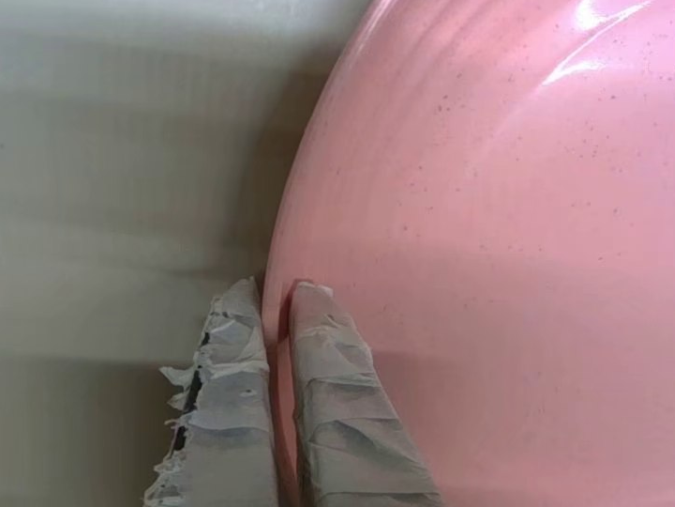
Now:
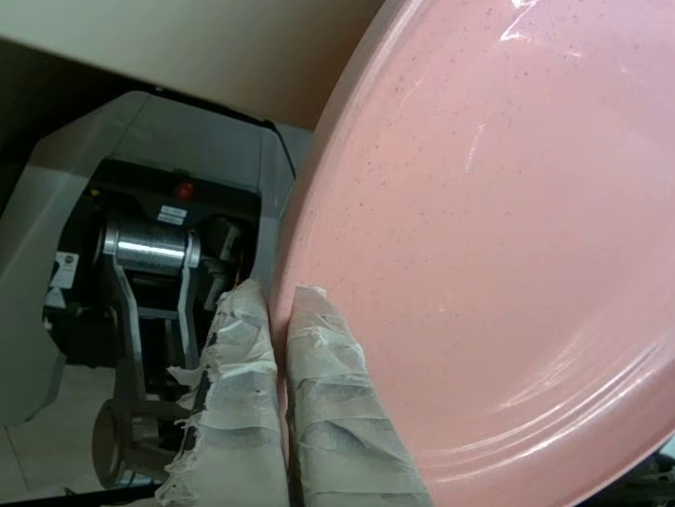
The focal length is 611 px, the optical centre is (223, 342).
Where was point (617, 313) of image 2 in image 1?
out of view
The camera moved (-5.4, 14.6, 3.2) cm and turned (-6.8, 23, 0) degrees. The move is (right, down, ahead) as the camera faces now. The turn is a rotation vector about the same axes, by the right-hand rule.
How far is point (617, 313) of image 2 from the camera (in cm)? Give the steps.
Match in image 1: out of view, so can't triangulate
Estimated depth ≈ 20.3 cm
